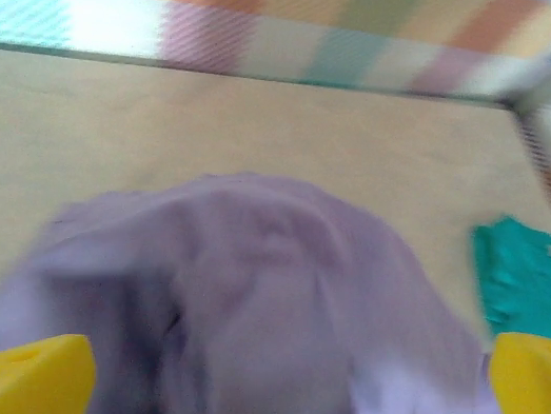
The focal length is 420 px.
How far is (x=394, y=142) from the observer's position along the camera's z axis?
52.8cm

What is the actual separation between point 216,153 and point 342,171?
0.148m

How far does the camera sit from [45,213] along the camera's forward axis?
341 millimetres

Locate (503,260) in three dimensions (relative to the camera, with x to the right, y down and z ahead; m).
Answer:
(0.260, 0.061, 0.464)

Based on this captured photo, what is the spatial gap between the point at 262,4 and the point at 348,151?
187 mm

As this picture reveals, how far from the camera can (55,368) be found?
0.082m

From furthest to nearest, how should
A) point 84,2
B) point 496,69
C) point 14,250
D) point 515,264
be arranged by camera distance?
point 496,69, point 515,264, point 84,2, point 14,250

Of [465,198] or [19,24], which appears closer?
[19,24]

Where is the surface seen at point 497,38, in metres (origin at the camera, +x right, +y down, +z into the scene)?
(0.294, -0.223, 0.531)

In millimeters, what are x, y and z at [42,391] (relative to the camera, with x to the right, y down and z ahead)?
(-43, 34, 78)

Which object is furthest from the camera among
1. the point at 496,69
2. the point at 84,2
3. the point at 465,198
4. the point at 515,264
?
the point at 496,69

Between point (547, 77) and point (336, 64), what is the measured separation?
378 mm

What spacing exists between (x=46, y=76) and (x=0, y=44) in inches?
1.98

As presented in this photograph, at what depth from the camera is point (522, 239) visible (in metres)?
0.474

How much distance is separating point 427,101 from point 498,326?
31.7cm

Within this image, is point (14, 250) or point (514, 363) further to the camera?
point (14, 250)

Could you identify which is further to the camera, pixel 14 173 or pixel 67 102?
pixel 67 102

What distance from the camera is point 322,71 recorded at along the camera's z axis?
518 mm

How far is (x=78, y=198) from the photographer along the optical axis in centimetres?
35.5

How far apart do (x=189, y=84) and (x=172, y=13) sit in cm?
7.5

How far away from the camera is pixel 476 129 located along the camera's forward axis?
608 mm

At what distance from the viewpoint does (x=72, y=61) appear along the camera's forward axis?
0.405 m

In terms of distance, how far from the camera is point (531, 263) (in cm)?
46.9
